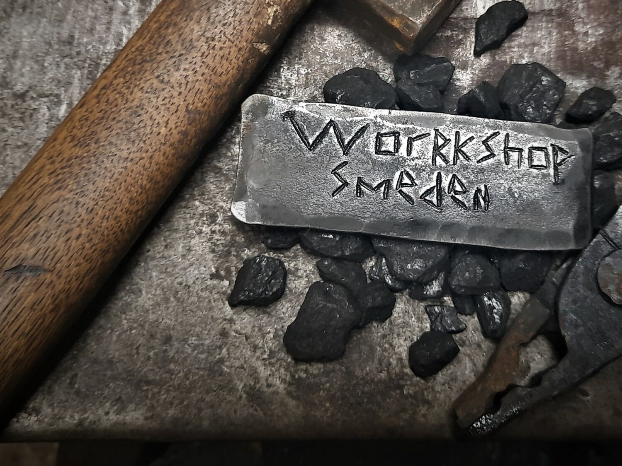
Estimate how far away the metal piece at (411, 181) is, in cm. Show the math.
Edges: (240, 158), (590, 192)
Real span ≈ 11.4 cm
Span in the image = sqrt((590 - 240)^2 + (192 - 158)^2) = 352 px
Focal length ≈ 770 px
Distance = focal length * real span / span in the image = 770 * 11.4 / 352 = 24.9 cm
